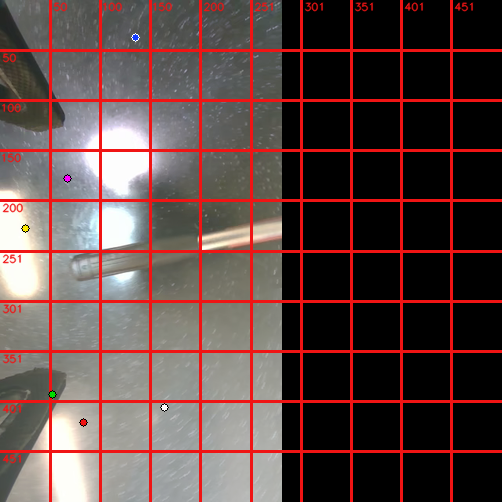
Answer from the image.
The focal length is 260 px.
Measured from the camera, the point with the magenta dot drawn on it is 17 centimeters away.
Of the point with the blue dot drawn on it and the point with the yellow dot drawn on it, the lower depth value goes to the point with the blue dot drawn on it.
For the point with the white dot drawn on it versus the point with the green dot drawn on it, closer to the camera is the point with the green dot drawn on it.
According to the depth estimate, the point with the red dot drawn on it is 19 centimeters from the camera.
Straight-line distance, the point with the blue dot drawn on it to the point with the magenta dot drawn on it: 9 centimeters.
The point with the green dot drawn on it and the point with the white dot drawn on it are 11 centimeters apart.
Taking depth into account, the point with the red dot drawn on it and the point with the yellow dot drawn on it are 15 centimeters apart.
